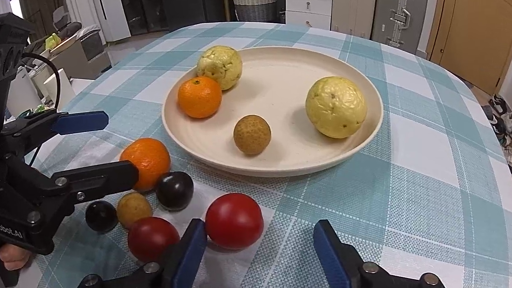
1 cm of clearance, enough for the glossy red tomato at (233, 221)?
No.

